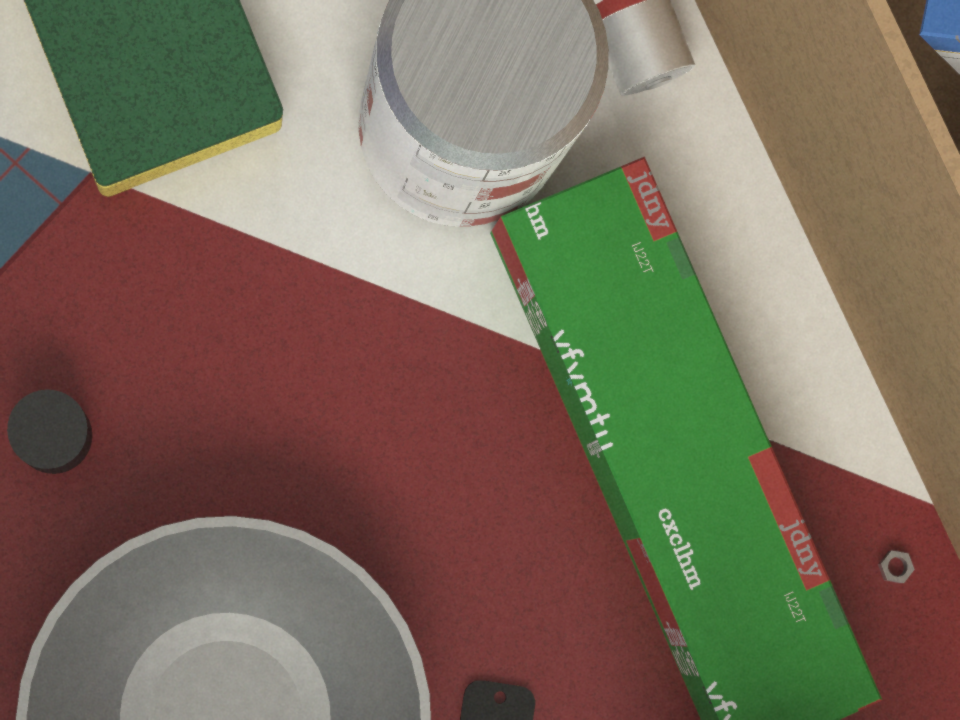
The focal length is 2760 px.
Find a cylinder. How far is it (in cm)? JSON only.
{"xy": [49, 431], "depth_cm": 84.7}
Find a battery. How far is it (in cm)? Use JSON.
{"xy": [644, 43], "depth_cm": 87.8}
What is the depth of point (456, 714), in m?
0.88
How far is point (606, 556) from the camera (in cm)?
89.0
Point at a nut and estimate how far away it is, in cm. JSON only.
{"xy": [905, 561], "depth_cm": 89.4}
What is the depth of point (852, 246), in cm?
85.6
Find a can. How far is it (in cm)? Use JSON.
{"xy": [478, 101], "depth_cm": 77.4}
